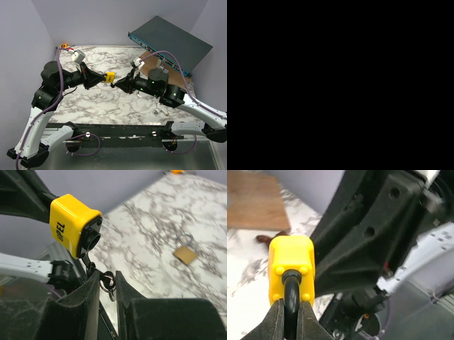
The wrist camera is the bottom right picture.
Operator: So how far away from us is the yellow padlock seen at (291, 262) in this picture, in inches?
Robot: Depth: 5.8 inches.
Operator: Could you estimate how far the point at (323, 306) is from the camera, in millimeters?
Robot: Depth: 696 millimeters.
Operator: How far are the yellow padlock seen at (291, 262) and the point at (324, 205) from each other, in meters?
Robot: About 0.791 meters.
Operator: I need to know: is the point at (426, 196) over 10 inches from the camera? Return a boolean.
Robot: false
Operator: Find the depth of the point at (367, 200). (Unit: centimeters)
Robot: It's about 22.9 centimeters away.
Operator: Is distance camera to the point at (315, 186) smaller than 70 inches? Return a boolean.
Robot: true
